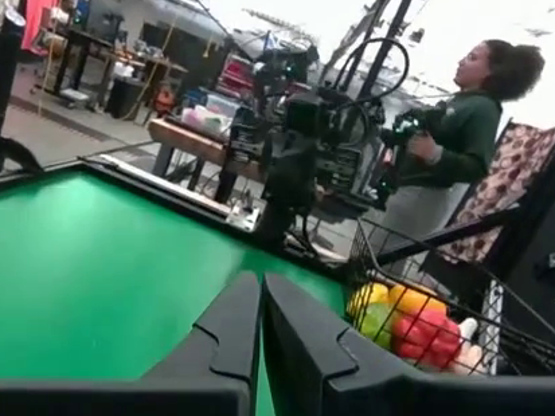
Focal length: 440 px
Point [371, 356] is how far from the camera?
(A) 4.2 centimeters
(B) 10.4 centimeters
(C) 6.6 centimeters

C

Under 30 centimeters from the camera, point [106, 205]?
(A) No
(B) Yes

A

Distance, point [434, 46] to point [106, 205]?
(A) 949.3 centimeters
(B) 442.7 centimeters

B

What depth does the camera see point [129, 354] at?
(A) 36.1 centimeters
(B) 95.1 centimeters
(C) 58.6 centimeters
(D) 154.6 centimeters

A

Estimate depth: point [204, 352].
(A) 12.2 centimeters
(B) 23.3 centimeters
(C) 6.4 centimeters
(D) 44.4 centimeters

C

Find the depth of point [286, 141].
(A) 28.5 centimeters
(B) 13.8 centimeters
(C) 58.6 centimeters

C

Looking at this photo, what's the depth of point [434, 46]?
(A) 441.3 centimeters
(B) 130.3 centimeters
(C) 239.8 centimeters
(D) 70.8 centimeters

A

